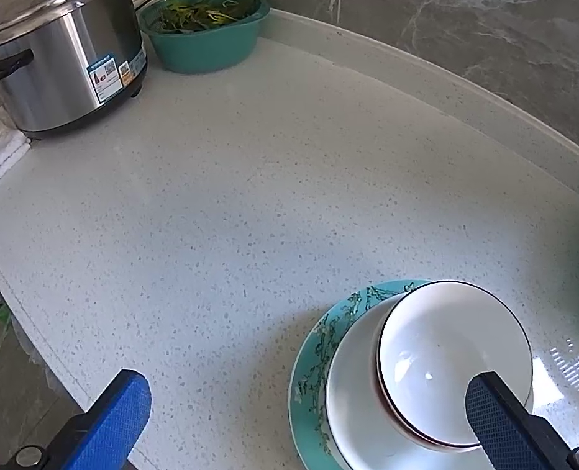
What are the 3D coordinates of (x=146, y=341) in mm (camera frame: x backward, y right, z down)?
(-335, -137, 97)

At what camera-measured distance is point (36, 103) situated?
1.254 feet

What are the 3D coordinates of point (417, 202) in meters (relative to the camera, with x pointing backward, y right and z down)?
(-0.418, 0.145, -0.040)

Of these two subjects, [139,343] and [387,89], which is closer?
[139,343]

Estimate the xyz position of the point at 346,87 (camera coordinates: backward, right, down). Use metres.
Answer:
(-0.518, 0.078, -0.214)

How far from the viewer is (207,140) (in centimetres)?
45.7

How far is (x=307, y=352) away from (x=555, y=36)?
462 millimetres

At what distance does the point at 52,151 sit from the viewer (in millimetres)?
460

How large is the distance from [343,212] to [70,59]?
37.8 cm

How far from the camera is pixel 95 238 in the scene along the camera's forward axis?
387 millimetres

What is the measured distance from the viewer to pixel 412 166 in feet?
1.460

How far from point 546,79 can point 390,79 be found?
0.228m

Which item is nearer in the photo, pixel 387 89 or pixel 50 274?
pixel 50 274

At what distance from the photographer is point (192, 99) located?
1.644ft

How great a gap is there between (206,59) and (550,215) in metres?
0.522

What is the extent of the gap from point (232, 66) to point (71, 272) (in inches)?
14.77

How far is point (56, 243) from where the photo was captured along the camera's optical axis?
1.255 ft

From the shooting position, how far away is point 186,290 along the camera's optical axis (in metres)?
0.360

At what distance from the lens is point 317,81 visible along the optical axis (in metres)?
0.523

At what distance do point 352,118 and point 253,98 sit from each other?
0.138 metres
